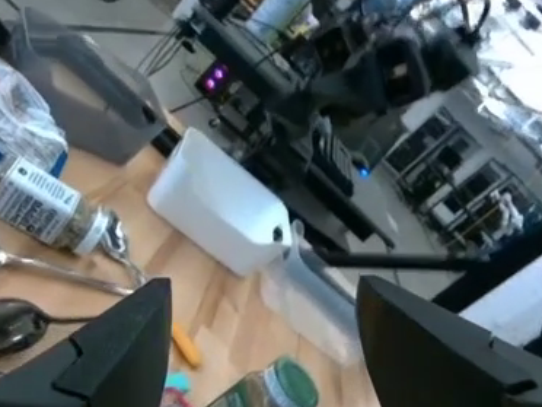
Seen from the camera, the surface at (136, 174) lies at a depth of 63.0 cm.
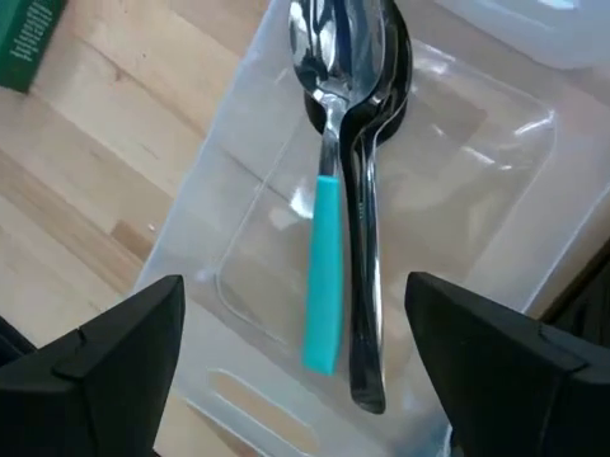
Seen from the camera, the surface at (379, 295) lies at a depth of 21.1 cm.
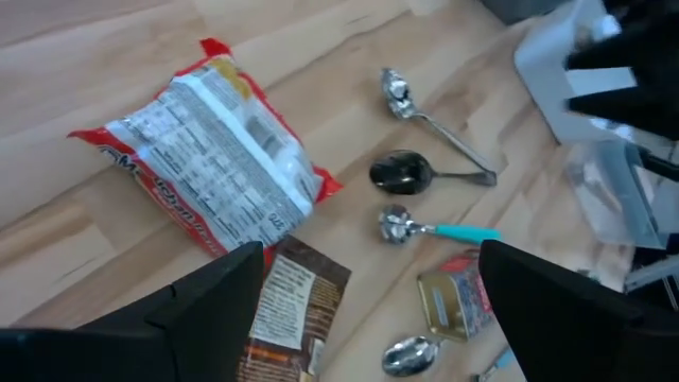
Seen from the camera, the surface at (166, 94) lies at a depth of 20.2 cm.
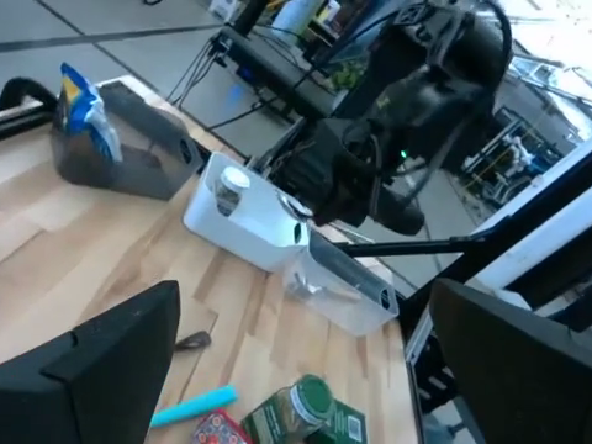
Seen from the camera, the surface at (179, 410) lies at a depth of 38.2 cm.
